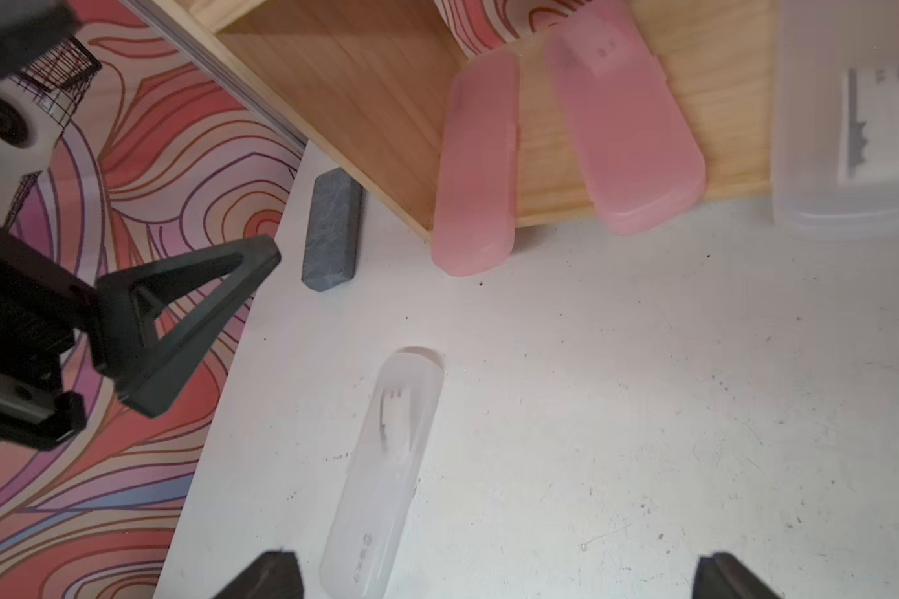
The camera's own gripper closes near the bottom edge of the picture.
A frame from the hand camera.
Up or down from the gripper's aim in the wrist cam: how far to the pink case @ (x=639, y=155)? In centimetres, please. -> 5 cm up
gripper pushed 40 cm where it points... still short of the pink case @ (x=639, y=155)? -> no
lateral delta fingertips to the pink case @ (x=639, y=155)
In centimetres, please. -> 9 cm right
